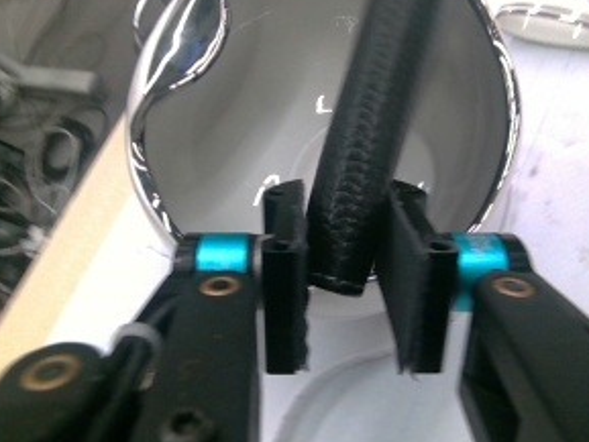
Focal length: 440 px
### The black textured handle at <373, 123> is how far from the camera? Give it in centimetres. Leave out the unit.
10.5

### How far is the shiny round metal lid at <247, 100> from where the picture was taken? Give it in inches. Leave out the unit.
7.5

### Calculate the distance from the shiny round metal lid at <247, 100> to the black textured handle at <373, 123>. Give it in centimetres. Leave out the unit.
9.9

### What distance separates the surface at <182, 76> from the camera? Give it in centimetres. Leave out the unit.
13.1

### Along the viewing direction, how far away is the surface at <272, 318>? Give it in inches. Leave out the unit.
3.3

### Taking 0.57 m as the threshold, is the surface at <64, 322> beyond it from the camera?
no

